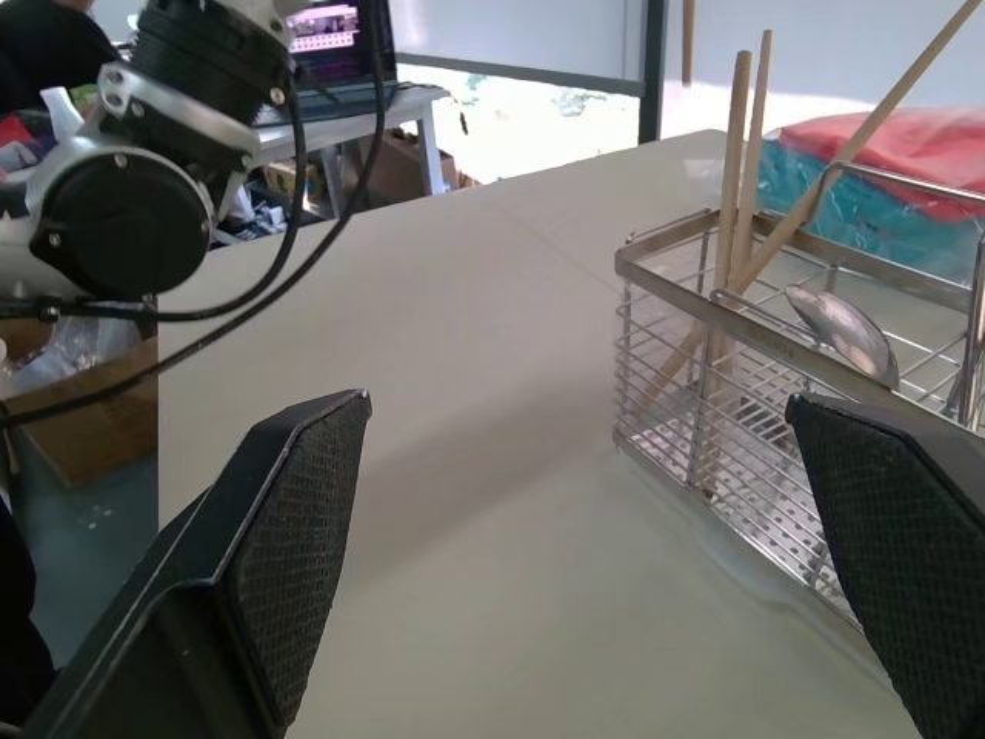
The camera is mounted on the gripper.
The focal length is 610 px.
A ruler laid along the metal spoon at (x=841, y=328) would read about 2 inches.
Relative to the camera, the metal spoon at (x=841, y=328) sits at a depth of 8 inches.
